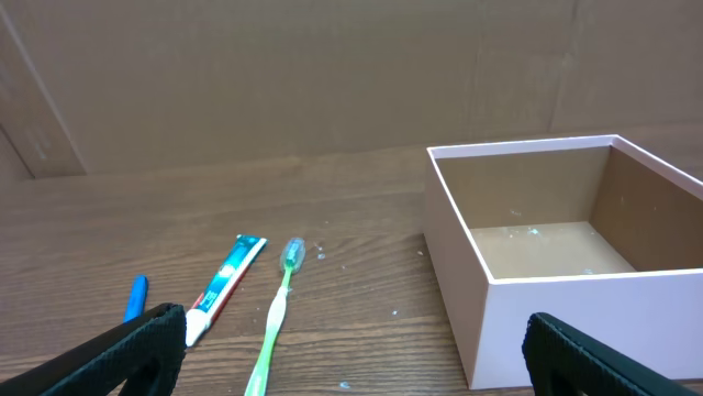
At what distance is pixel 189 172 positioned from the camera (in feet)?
1.948

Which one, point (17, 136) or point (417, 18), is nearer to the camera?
point (417, 18)

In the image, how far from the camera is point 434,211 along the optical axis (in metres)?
0.325

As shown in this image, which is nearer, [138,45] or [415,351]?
[415,351]

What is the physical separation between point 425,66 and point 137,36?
0.429 m

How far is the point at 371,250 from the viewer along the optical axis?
0.383 meters

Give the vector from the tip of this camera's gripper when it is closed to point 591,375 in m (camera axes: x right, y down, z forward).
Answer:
(0.047, 0.001, -0.026)

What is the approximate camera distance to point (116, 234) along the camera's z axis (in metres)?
0.444

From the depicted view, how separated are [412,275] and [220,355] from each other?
0.182 m

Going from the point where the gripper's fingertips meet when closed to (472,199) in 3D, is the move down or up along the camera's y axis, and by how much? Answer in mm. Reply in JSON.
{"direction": "up", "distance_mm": 33}

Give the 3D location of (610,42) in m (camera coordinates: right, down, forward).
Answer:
(0.401, -0.245, 0.551)

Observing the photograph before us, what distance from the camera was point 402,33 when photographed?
0.529 m

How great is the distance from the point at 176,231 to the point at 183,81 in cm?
24.9

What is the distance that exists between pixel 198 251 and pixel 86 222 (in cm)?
20.1

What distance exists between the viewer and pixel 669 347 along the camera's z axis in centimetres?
22.2

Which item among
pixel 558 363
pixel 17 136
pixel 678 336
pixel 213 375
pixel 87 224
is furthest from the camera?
pixel 17 136

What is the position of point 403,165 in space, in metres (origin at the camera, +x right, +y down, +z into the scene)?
(0.078, -0.052, 0.553)

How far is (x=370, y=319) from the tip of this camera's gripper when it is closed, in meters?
0.219

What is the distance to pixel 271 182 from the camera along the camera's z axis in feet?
1.766

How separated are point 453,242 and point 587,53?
1.614 feet

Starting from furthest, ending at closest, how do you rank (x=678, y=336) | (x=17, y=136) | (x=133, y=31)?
(x=17, y=136) → (x=133, y=31) → (x=678, y=336)

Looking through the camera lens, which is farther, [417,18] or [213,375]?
[417,18]

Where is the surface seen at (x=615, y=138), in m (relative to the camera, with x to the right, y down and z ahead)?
(0.248, -0.058, 0.333)

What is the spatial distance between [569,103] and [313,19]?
1.455ft

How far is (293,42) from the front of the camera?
20.75 inches

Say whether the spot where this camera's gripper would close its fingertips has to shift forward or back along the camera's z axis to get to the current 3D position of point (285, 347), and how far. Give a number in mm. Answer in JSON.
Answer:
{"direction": "forward", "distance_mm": 190}

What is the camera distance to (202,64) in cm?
53.6
